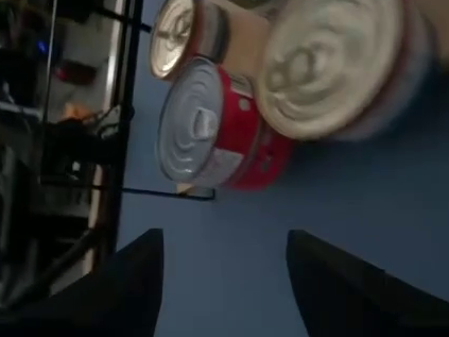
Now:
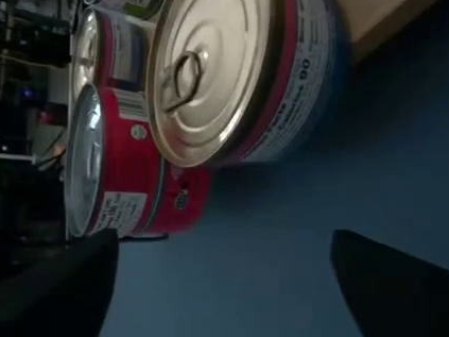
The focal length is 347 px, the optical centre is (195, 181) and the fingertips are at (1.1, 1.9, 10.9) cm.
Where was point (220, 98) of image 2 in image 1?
[329, 87]
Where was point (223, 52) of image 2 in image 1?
[338, 53]
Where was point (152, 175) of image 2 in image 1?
[250, 141]
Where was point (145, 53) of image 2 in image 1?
[227, 36]
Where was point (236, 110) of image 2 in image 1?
[347, 99]
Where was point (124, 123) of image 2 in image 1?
[234, 96]
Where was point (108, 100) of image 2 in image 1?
[224, 75]
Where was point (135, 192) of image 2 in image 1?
[236, 153]
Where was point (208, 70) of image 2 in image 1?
[322, 65]
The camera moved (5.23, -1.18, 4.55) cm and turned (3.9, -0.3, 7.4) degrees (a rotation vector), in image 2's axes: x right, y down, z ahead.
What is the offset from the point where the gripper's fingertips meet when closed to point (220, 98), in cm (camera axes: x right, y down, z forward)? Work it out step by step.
Same point in image 1: (329, 87)
Lens distortion: small
Without the rotation = (329, 87) rotated by (-3.9, 0.3, -7.4) degrees = (317, 96)
Parallax in x = 317 - 220 = 97 px
Pixels from centre = 317 - 195 = 122 px
Depth = (focal length * move right - pixels from centre * move ahead) / parallax = (347 * 5.23 - 122 * 4.55) / 97 = (1814.81 - 555.1) / 97 = 1259.71 / 97 = 13.0 cm
Right of the camera = (x - centre x) * depth / focal length = (220 - 195) * 13.0 / 347 = 0.9 cm
Down from the camera = (y - centre y) * depth / focal length = (98 - 181) * 13.0 / 347 = -3.1 cm
Offset = (right, down, depth) - fingertips = (0.9, -3.1, 13.0) - (1.1, 1.9, 10.9) = (-0.2, -5.0, 2.1) cm
Would closing now pinch that exact spot? no
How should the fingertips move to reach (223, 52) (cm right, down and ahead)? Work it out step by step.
Same point in image 1: (338, 53)
Lens distortion: small
Without the rotation = (338, 53) rotated by (-3.9, 0.3, -7.4) degrees = (321, 62)
Parallax in x = 321 - 223 = 98 px
Pixels from centre = 321 - 195 = 126 px
Depth = (focal length * move right - pixels from centre * move ahead) / parallax = (347 * 5.23 - 126 * 4.55) / 98 = (1814.81 - 573.3) / 98 = 1241.51 / 98 = 12.7 cm
Right of the camera = (x - centre x) * depth / focal length = (223 - 195) * 12.7 / 347 = 1.0 cm
Down from the camera = (y - centre y) * depth / focal length = (52 - 181) * 12.7 / 347 = -4.7 cm
Offset = (right, down, depth) - fingertips = (1.0, -4.7, 12.7) - (1.1, 1.9, 10.9) = (-0.1, -6.6, 1.8) cm
Would closing now pinch that exact spot? no
